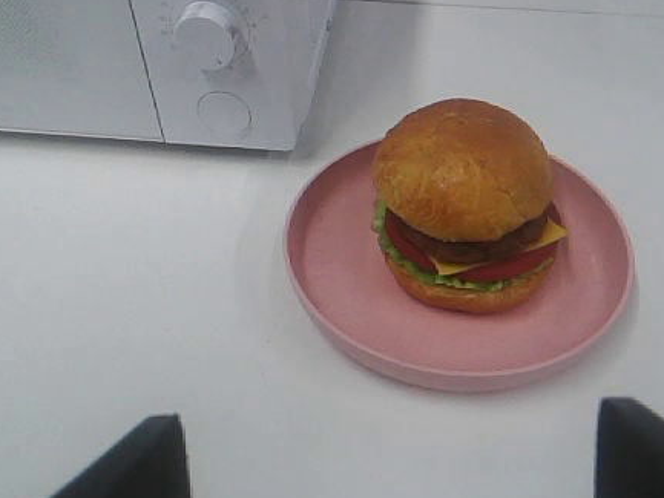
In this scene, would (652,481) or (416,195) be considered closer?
(652,481)

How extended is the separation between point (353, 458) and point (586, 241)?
205mm

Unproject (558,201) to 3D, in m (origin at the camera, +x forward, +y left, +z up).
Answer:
(0.493, -0.148, 0.031)

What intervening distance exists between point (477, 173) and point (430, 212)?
0.032m

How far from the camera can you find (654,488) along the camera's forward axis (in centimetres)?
9.7

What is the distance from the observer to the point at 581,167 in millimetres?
542

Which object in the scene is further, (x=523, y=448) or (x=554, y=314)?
(x=554, y=314)

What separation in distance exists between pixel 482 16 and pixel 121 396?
467mm

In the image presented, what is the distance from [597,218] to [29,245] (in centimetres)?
35.8

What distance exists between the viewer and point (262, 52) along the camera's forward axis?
48.0 centimetres

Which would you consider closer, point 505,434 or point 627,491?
point 627,491

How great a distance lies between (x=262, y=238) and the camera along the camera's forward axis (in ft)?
1.641

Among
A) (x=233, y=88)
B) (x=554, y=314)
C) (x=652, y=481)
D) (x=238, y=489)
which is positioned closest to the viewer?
(x=652, y=481)

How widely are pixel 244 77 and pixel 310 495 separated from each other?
26.3 cm

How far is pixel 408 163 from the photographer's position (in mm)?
414

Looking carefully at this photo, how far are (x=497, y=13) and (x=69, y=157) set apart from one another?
39.1 cm

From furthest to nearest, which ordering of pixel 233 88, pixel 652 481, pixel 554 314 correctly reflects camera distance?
pixel 233 88 > pixel 554 314 > pixel 652 481

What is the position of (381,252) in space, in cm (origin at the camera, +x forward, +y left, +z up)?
(48.1, -3.1, -0.2)

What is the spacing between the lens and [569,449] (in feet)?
1.266

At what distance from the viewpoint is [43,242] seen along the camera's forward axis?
502mm

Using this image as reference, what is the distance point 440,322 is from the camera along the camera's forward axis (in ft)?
1.449

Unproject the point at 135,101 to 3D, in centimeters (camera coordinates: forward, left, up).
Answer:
(52.2, 13.0, 9.8)

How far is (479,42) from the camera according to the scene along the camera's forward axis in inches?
25.97
